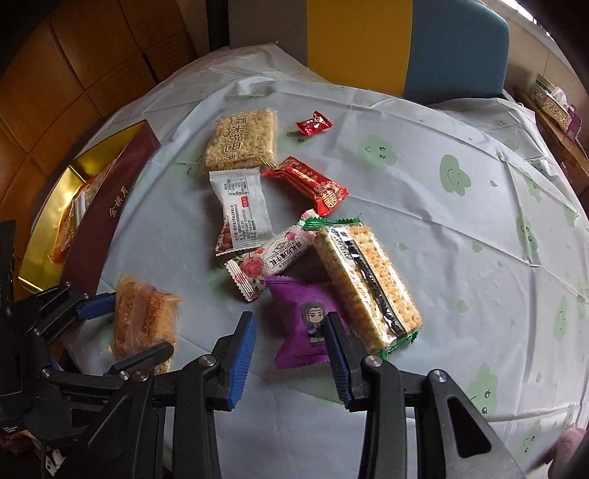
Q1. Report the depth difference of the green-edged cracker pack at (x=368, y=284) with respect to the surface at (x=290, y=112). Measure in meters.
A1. That's about -0.128 m.

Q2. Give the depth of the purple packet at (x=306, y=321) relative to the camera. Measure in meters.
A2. The camera is 0.126 m from the purple packet at (x=306, y=321).

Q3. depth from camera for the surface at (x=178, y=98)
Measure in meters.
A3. 0.358 m or so.

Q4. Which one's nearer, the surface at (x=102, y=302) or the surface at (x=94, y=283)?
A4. The nearer one is the surface at (x=102, y=302).

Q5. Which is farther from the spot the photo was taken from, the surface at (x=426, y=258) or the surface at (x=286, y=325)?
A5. Probably the surface at (x=426, y=258).

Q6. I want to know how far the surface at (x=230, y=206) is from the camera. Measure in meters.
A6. Roughly 0.182 m.

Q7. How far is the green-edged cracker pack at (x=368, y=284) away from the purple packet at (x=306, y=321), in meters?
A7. It comes to 0.044 m.

